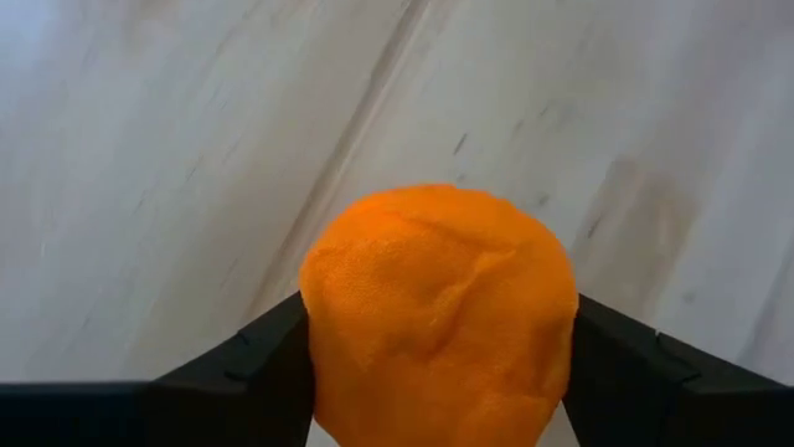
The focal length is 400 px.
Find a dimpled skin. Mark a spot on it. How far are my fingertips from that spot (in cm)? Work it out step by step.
Where the fingertips would meet: at (437, 298), depth ≈ 11.0 cm
Dimpled skin: at (439, 286), depth ≈ 8.1 cm
Ahead = object depth - fingertip depth = 8.1 - 11.0 = -2.9 cm
Right of the fingertips ≈ -0.2 cm
Down from the fingertips ≈ -0.7 cm
Straight-line distance = sqrt(ahead^2 + right^2 + down^2) = sqrt((-2.9)^2 + (-0.2)^2 + (-0.7)^2) = 3.0 cm
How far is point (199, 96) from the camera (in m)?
0.149
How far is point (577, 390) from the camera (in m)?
0.086
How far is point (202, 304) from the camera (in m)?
0.146
